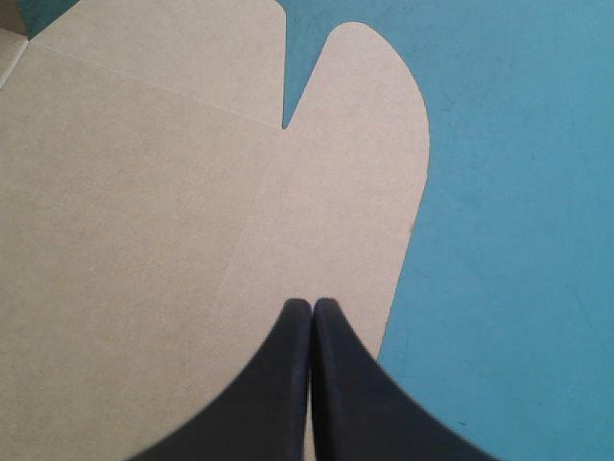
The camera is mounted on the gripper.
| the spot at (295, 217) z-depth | 29.7 cm |
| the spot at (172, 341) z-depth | 26.9 cm |
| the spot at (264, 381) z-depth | 8.1 cm |
